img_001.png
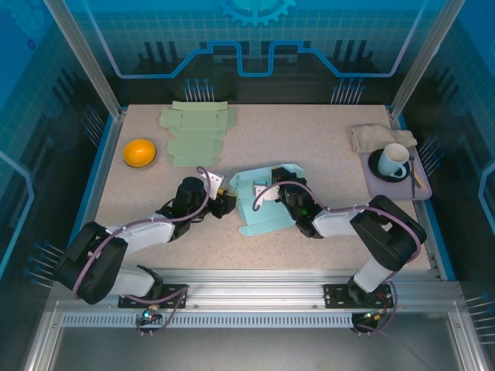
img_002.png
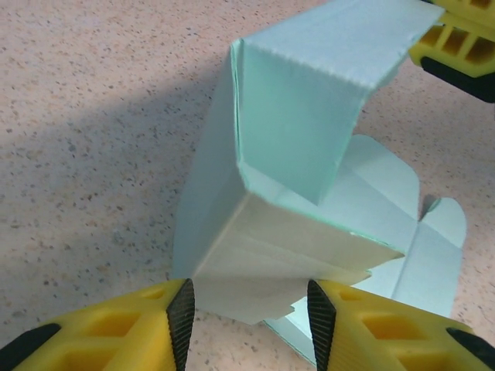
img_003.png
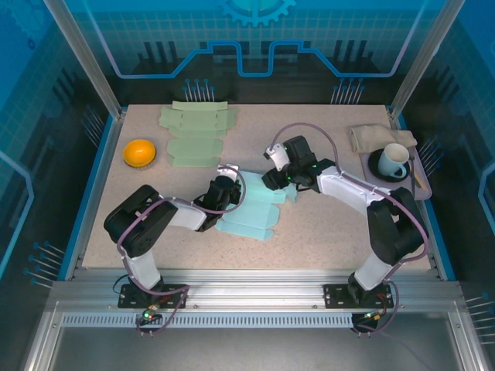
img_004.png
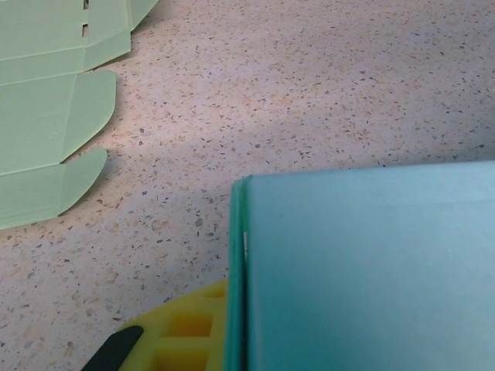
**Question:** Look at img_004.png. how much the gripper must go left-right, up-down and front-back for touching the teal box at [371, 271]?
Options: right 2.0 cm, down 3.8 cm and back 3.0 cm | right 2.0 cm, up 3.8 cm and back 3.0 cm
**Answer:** right 2.0 cm, up 3.8 cm and back 3.0 cm

